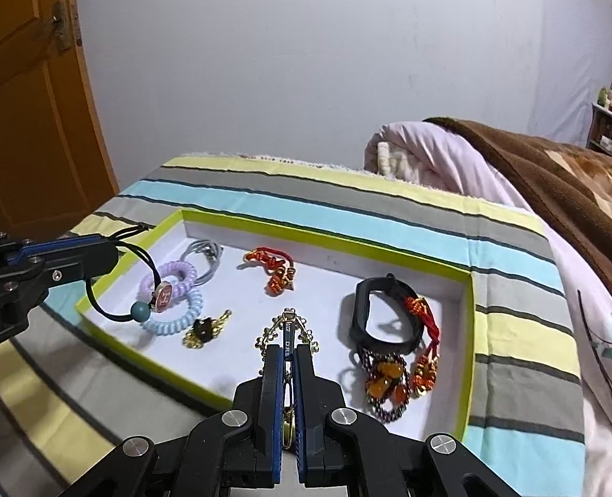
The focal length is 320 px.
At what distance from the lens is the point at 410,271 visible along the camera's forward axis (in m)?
0.25

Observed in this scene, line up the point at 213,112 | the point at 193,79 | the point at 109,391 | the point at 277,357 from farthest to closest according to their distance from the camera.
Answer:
the point at 213,112 > the point at 193,79 > the point at 109,391 > the point at 277,357

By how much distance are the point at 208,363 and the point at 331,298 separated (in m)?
0.11

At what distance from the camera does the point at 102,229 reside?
34.3 cm

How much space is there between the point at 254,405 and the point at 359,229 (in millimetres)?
264

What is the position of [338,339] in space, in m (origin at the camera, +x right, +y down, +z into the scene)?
(0.023, 0.064, 0.218)

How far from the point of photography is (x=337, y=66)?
113.6 centimetres

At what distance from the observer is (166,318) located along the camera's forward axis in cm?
23.2

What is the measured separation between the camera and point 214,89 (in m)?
1.13

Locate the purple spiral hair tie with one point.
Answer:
(182,286)

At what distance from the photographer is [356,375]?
195 millimetres

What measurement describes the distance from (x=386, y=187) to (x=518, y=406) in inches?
11.91

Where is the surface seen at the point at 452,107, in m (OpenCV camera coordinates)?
(0.691, -0.674, 1.283)

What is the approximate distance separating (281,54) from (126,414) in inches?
49.84

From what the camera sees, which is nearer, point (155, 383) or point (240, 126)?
point (155, 383)

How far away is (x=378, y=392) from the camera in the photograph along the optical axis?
0.17 meters

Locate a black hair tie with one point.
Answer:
(108,300)

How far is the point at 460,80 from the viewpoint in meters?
1.20

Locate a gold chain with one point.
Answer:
(277, 325)

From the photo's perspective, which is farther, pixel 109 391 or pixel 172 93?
pixel 172 93
